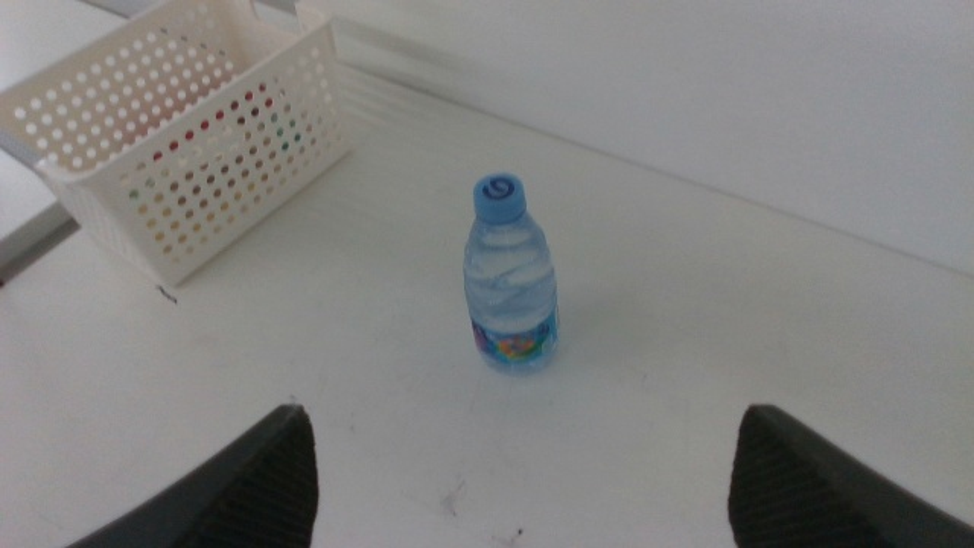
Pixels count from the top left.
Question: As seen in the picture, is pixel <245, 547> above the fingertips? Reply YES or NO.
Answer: NO

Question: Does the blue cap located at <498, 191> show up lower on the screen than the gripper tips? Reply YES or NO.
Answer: NO

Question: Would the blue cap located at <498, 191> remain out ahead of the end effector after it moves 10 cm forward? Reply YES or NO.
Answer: YES

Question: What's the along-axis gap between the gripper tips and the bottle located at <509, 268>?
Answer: 30.9 cm

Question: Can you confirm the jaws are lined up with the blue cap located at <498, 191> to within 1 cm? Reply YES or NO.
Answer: NO

